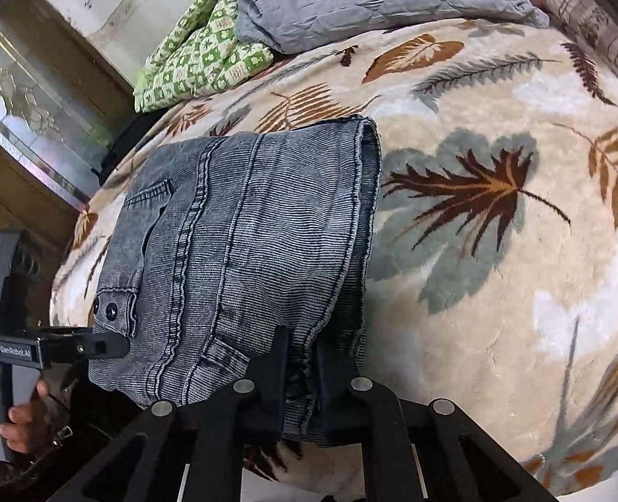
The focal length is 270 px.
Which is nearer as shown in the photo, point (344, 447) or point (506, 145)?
point (344, 447)

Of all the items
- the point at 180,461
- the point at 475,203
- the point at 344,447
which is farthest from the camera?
the point at 475,203

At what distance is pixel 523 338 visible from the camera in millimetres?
89

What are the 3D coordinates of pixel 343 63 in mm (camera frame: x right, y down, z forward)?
(52, -277, 326)

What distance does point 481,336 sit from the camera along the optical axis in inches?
3.94

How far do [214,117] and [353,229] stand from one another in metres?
0.43

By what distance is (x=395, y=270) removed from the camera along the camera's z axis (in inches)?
5.29

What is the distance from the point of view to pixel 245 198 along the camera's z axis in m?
0.15

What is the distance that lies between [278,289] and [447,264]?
0.279ft

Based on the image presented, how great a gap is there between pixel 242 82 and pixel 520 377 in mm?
619

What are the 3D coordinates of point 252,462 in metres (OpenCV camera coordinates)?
(-0.034, 0.129, 0.125)

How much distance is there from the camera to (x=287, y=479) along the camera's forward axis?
112 millimetres

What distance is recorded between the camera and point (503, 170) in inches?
5.46

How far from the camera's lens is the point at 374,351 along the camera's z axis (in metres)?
0.12

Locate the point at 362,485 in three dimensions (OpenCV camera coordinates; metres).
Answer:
(0.027, 0.113, 0.092)

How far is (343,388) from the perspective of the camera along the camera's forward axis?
76 mm

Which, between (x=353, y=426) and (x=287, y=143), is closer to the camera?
(x=353, y=426)

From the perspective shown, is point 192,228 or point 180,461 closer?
point 180,461

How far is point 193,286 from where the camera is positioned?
141mm

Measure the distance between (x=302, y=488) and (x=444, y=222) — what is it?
0.17 m

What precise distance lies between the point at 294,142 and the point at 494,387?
0.17m

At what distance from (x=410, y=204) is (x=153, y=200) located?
0.19 meters

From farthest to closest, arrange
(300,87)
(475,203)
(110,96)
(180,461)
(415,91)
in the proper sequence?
(110,96)
(300,87)
(415,91)
(475,203)
(180,461)
